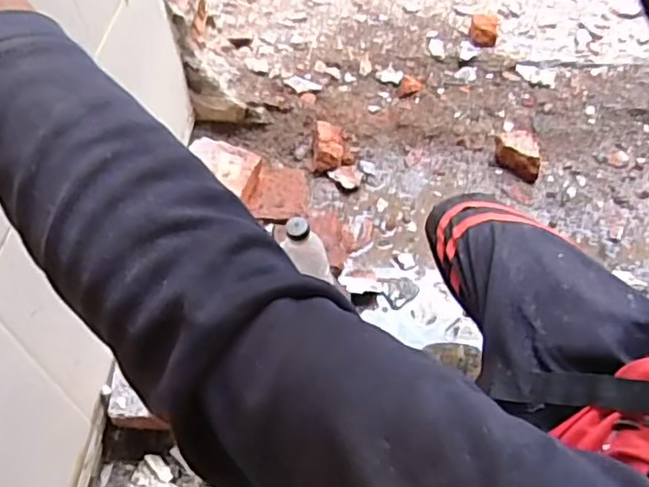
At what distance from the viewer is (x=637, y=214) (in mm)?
1011

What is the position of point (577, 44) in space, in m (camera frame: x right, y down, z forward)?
(0.511, -0.403, 1.230)

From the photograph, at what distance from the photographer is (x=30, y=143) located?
0.231 metres

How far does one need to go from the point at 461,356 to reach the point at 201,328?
72.9 cm

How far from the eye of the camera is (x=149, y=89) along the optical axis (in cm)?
102.6

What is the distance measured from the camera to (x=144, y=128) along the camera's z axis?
0.827ft

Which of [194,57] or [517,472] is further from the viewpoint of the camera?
[194,57]

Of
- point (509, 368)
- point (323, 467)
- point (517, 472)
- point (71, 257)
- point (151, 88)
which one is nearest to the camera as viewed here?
point (517, 472)

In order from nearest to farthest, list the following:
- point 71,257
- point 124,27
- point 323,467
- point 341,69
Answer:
point 323,467 < point 71,257 < point 124,27 < point 341,69

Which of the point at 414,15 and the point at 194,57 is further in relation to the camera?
the point at 414,15

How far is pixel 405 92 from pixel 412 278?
41.0 centimetres

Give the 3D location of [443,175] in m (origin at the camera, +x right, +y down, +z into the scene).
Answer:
(0.212, -0.120, 1.092)

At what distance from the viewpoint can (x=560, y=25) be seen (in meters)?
1.270

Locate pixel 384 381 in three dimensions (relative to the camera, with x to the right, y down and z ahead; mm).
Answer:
(18, 41, 183)

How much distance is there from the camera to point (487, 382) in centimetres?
63.0

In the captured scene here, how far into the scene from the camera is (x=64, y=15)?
0.635 meters

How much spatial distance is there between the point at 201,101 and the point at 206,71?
5.2cm

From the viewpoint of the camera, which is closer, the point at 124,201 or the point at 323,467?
the point at 323,467

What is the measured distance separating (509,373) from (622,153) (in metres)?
0.646

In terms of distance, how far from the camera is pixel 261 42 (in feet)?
4.092

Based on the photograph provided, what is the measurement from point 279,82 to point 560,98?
0.532 meters

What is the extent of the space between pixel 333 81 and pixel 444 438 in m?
1.092

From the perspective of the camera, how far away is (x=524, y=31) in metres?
1.263
